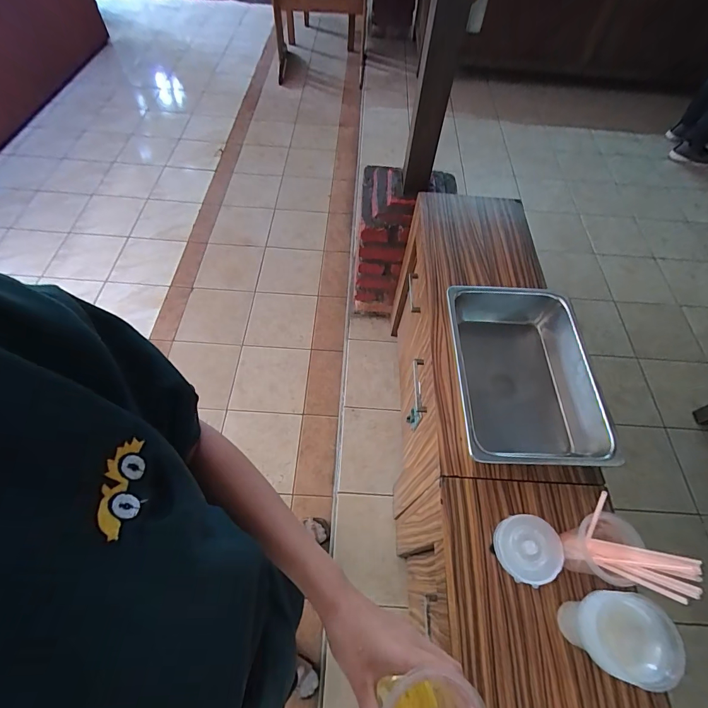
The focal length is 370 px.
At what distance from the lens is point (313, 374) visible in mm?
1467

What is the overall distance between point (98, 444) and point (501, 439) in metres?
0.661

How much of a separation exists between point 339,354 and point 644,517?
1156mm

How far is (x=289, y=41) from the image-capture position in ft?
6.549

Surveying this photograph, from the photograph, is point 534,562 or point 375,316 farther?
point 375,316

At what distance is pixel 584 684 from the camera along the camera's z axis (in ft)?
1.660

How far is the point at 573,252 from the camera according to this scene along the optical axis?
5.610 feet

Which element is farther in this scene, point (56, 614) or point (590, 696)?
point (590, 696)

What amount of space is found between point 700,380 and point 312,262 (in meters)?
1.655

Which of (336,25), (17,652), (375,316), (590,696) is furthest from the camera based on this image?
(336,25)

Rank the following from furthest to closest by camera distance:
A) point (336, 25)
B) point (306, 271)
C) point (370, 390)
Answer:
1. point (336, 25)
2. point (306, 271)
3. point (370, 390)

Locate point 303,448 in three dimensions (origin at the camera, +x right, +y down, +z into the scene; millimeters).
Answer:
(-186, 352, 1364)

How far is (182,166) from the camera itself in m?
1.902

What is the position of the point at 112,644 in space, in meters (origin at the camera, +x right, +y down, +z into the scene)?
(-0.116, 0.140, 0.177)

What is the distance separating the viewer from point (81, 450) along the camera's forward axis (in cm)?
19.0

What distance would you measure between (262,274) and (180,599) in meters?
1.570

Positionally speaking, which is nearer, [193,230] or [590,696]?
[590,696]

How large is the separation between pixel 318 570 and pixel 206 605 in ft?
0.448

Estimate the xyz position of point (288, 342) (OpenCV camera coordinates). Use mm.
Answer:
(-276, -46, 1542)

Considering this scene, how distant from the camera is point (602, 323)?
60.96 inches

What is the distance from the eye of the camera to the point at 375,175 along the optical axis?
1.239 m

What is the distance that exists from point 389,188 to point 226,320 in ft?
2.822

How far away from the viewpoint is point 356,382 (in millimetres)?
1385
